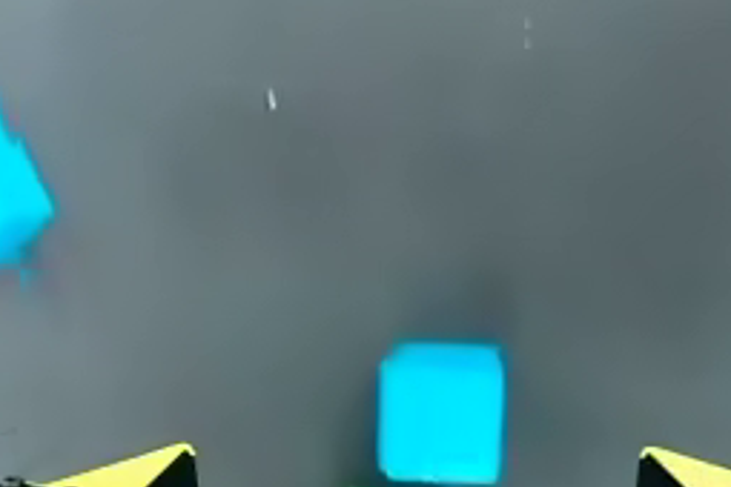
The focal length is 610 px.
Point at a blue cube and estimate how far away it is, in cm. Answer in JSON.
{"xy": [442, 408], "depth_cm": 14.5}
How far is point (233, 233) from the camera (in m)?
0.178
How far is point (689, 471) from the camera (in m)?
0.092
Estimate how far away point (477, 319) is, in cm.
17.1
